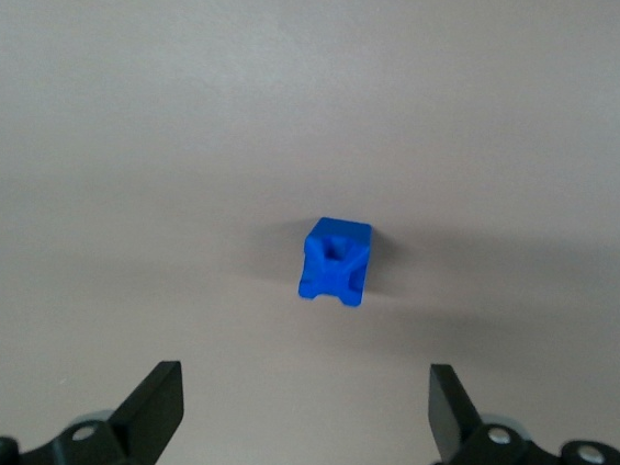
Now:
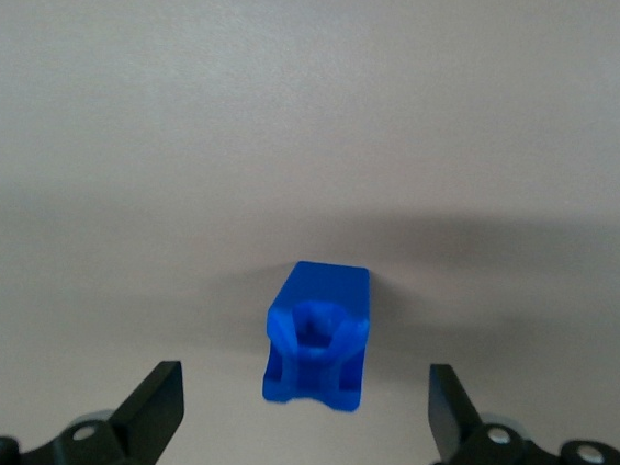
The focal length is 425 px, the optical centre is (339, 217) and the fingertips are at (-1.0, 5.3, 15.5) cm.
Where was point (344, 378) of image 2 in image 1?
[351, 282]
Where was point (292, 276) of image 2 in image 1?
[318, 224]
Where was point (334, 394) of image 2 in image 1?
[345, 291]
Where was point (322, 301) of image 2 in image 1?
[339, 236]
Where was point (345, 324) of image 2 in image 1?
[354, 247]
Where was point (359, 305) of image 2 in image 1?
[364, 240]
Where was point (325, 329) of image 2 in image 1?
[340, 253]
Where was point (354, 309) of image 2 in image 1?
[361, 241]
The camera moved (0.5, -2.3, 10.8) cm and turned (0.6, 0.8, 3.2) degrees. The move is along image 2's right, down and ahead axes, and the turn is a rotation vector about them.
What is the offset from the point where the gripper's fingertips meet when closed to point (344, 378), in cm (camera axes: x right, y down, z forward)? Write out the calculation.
Same point in image 1: (351, 282)
Lens distortion: small
With the camera's turn undone = (351, 282) rotated by (-0.6, -0.8, -3.2) degrees = (349, 286)
Parallax in y = 286 - 378 = -92 px
Pixels from centre = 286 - 217 = 69 px
Depth = (focal length * move down - pixels from centre * move ahead) / parallax = (425 * (-2.3) - 69 * 10.8) / (-92) = (-977.5 - 745.2) / (-92) = -1722.7 / (-92) = 18.7 cm
Right of the camera = (x - centre x) * depth / focal length = (344 - 339) * 18.7 / 425 = 0.2 cm
Down from the camera = (y - centre y) * depth / focal length = (378 - 217) * 18.7 / 425 = 7.1 cm
From the fingertips = (right, down, depth) - fingertips = (0.2, 7.1, 18.7) - (-1.0, 5.3, 15.5) = (1.2, 1.8, 3.2) cm
Is that point where the fingertips would close? no
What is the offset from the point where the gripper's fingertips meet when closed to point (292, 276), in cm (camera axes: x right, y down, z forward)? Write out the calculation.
Same point in image 1: (318, 224)
Lens distortion: small
With the camera's turn undone = (318, 224) rotated by (-0.6, -0.8, -3.2) degrees = (313, 230)
Parallax in y = 230 - 276 = -46 px
Pixels from centre = 230 - 217 = 13 px
Depth = (focal length * move down - pixels from centre * move ahead) / parallax = (425 * (-2.3) - 13 * 10.8) / (-46) = (-977.5 - 140.4) / (-46) = -1117.9 / (-46) = 24.3 cm
Right of the camera = (x - centre x) * depth / focal length = (292 - 339) * 24.3 / 425 = -2.7 cm
Down from the camera = (y - centre y) * depth / focal length = (276 - 217) * 24.3 / 425 = 3.4 cm
From the fingertips = (right, down, depth) - fingertips = (-2.7, 3.4, 24.3) - (-1.0, 5.3, 15.5) = (-1.7, -1.9, 8.8) cm
Is that point where the fingertips would close? no
